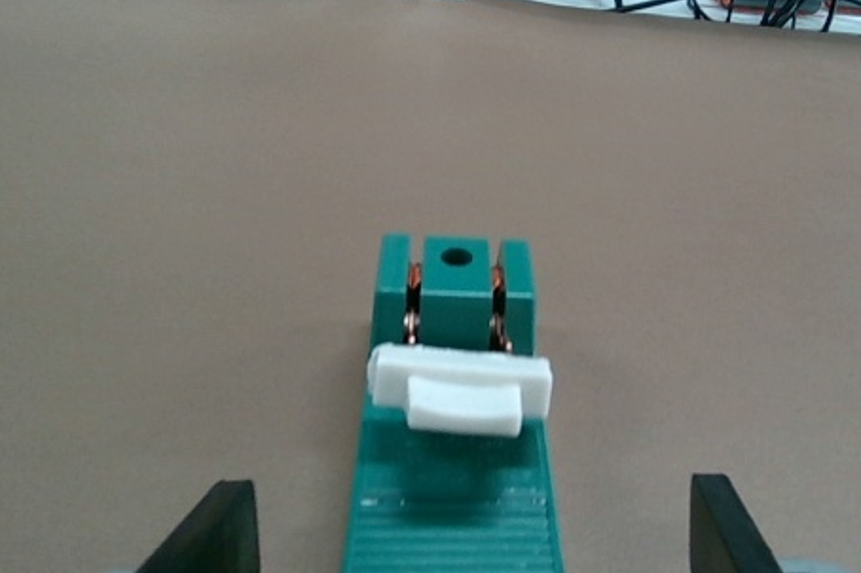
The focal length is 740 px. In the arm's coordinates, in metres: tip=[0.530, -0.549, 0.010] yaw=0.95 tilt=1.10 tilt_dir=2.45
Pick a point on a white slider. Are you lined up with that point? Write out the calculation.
White slider: pixel (456, 391)
Going straight down, the gripper lands at: (477, 492)
Error right in the image ≈ -0.007 m
Error up in the image ≈ -0.001 m
Image right, in the arm's axes = (cos(yaw), sin(yaw)) = (cos(0.95), sin(0.95)) = (0.582, 0.813)
Image up, in the arm's axes = (-sin(yaw), cos(yaw)) = (-0.813, 0.582)
Move = error right × image right + error up × image up = -0.007 × (0.582, 0.813) + (-0.001) × (-0.813, 0.582) = (-0.003, -0.006) m
Target = tip + move = (0.530, -0.549) + (-0.003, -0.006) = (0.527, -0.555) m
Distance to move = √((-0.003)² + (-0.006)²) = 0.007 m
Lined up (within 0.02 m)? 0.007 < 0.02, so yes
